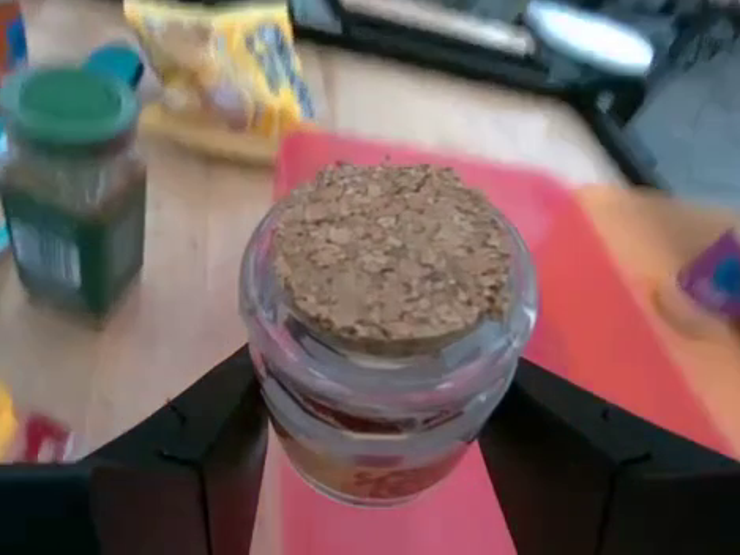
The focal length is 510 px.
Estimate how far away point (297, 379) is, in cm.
6.7
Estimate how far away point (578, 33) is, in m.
1.588
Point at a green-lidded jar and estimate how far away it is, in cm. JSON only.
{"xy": [68, 186], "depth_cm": 18.1}
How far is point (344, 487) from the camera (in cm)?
8.5
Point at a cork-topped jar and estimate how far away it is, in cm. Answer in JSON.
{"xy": [387, 328], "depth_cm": 6.0}
